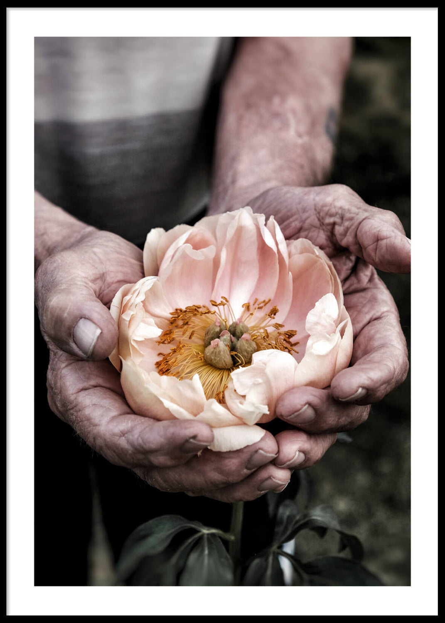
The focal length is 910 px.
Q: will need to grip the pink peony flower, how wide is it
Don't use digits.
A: Twelve centimetres
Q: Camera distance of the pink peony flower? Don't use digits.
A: Forty-seven centimetres
